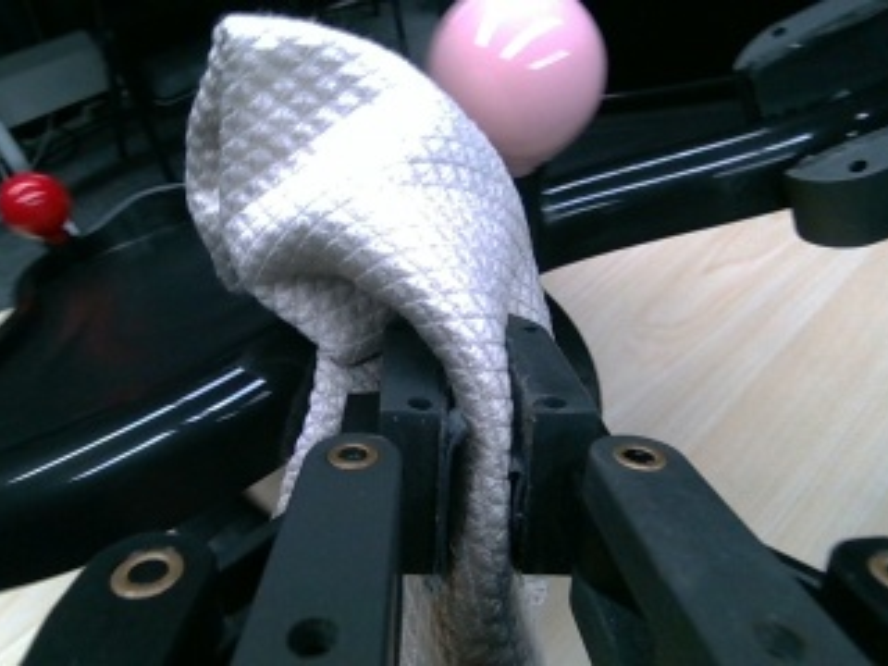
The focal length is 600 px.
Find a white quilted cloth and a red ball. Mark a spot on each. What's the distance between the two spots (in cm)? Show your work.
White quilted cloth: at (356, 209), depth ~ 8.6 cm
Red ball: at (34, 201), depth ~ 28.3 cm
Offset across the image ~ 17.4 cm
Depth offset = 28.3 - 8.6 = 19.7 cm
Distance = sqrt(offset across the image**2 + depth offset**2) = sqrt(17.4**2 + 19.7**2) = 26.3 cm
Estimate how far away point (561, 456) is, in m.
0.077
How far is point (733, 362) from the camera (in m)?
0.369
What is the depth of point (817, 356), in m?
0.367
